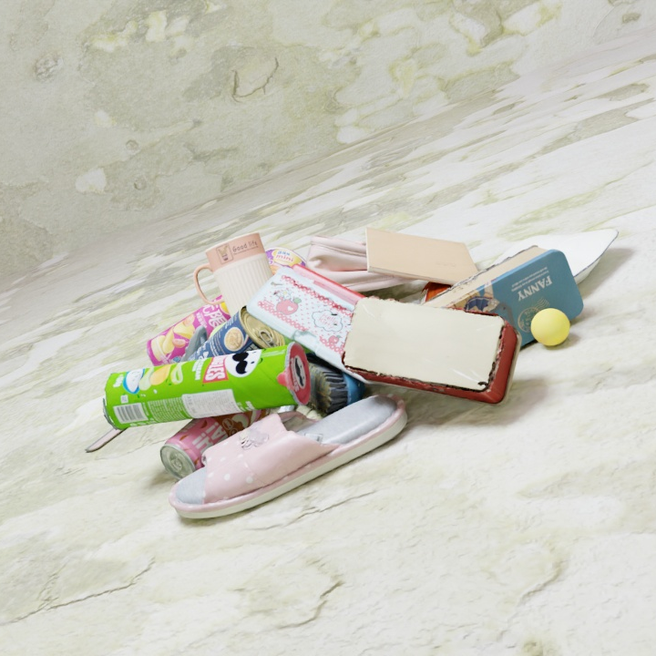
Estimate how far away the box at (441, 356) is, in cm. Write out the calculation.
Endpoints: (347, 333), (515, 364)
Real size ≈ 17.5 cm
Size in pixels = √((515 − 347)² + (364 − 333)²) = 171 px
Focal length ≈ 840 px
Depth = focal length × real size / size in pixels = 840 × 17.5 / 171 = 86.0 cm
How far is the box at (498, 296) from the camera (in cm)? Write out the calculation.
Endpoints: (447, 307), (561, 251)
Real size ≈ 14.4 cm
Size in pixels = √((561 − 447)² + (307 − 251)²) = 127 px
Depth = focal length × real size / size in pixels = 840 × 14.4 / 127 = 95.2 cm
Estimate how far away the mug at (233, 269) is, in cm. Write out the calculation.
Endpoints: (196, 290), (269, 263)
Real size ≈ 11.4 cm
Size in pixels = √((269 − 196)² + (290 − 263)²) = 78 px
Depth = focal length × real size / size in pixels = 840 × 11.4 / 78 = 122.8 cm
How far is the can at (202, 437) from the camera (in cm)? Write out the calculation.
Endpoints: (177, 478), (264, 410)
Real size ≈ 13.3 cm
Size in pixels = √((264 − 177)² + (478 − 410)²) = 110 px
Depth = focal length × real size / size in pixels = 840 × 13.3 / 110 = 101.6 cm
